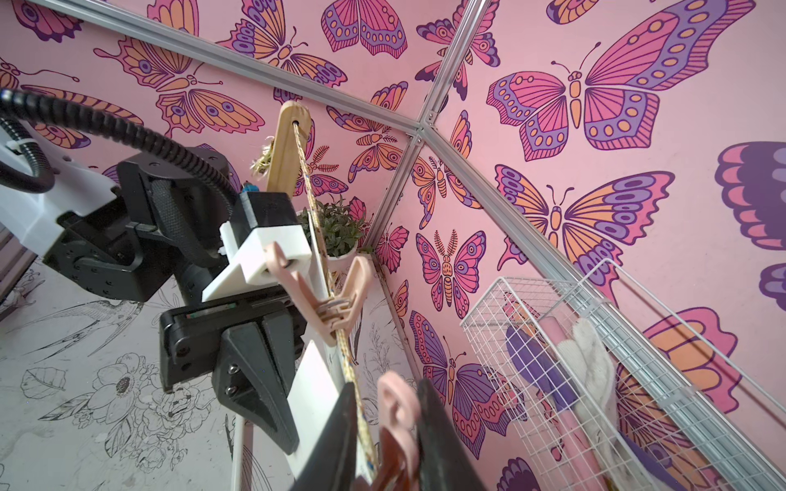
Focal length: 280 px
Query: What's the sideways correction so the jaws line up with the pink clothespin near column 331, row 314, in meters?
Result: Should be 0.027m left.
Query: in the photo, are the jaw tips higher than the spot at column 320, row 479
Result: Yes.
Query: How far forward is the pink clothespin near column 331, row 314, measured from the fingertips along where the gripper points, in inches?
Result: Roughly 1.6in ahead of the tips.
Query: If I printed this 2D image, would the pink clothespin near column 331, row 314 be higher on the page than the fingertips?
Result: Yes.
